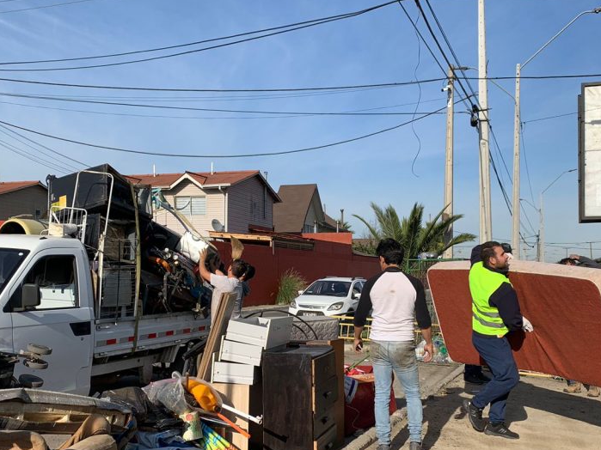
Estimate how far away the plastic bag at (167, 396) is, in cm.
508.2
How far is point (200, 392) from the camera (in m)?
5.074
